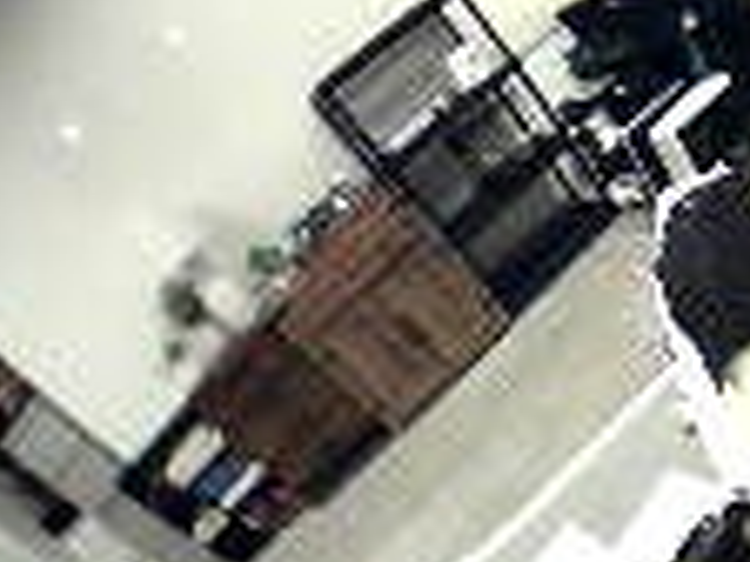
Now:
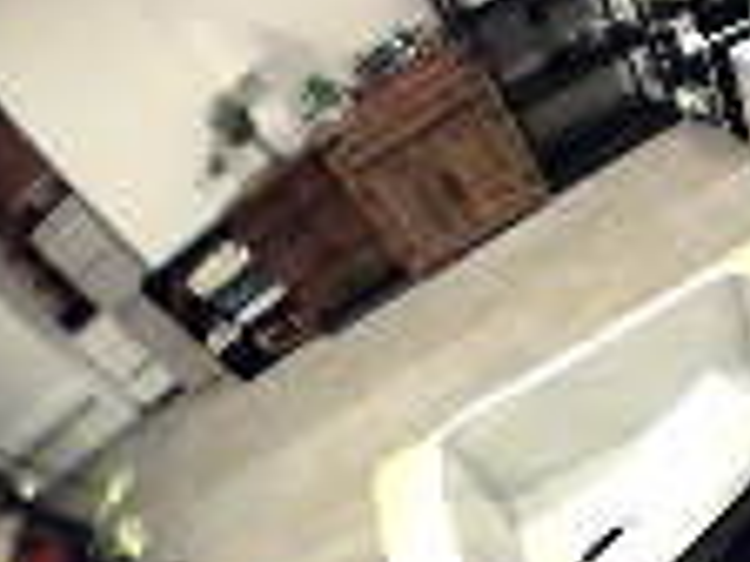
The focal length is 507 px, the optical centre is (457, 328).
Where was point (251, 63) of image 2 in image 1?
[193, 244]
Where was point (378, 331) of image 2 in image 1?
[367, 493]
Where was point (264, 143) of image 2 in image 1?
[218, 322]
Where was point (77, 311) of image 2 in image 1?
[59, 514]
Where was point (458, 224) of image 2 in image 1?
[426, 365]
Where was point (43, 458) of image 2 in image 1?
out of view
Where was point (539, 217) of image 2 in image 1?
[502, 345]
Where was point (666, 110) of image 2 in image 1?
[601, 209]
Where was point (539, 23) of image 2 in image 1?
[462, 154]
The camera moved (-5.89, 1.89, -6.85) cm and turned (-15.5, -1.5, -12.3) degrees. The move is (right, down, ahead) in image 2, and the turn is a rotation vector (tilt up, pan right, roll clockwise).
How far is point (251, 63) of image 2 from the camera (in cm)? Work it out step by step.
Match in image 1: (193, 244)
Lens distortion: too large to triangulate
Depth by eye: about 214.6 cm
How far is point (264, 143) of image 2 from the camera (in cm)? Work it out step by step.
Match in image 1: (218, 322)
Lens distortion: too large to triangulate
Depth by eye: about 233.3 cm
